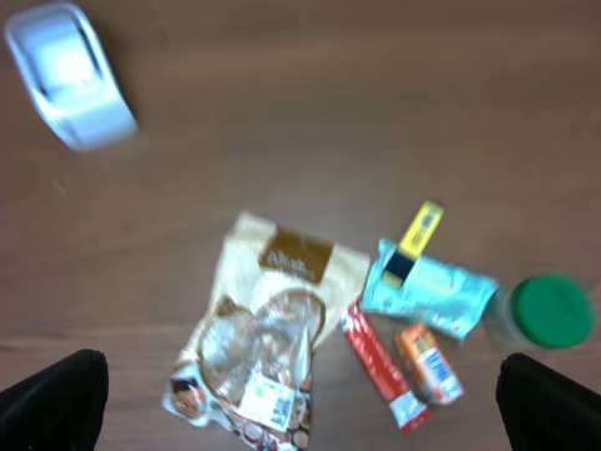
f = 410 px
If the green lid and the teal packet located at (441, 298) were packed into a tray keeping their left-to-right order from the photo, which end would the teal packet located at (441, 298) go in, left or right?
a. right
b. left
b. left
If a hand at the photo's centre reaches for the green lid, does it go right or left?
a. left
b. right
b. right
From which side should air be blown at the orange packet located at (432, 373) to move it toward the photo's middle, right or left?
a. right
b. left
a. right
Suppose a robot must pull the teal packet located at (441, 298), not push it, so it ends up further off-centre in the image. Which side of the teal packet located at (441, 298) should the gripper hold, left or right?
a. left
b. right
b. right
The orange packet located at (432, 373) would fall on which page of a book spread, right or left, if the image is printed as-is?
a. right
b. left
a. right
